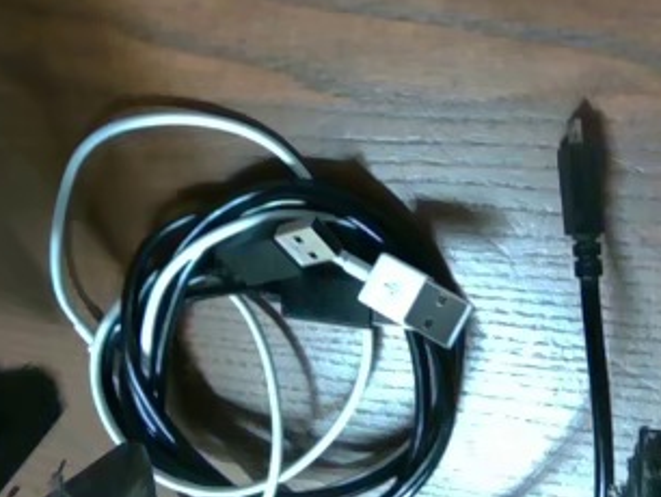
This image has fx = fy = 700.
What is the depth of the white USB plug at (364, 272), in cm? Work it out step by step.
Real span ~ 5.2 cm
Opposite edges: (284, 227), (460, 327)
Apparent span = sqrt((460 - 284)**2 + (327 - 227)**2) = 202 px
Depth = focal length * real span / apparent span = 700 * 5.2 / 202 = 18.0 cm
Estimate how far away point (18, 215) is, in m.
0.221
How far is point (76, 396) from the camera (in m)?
0.246
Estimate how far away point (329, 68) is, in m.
0.174
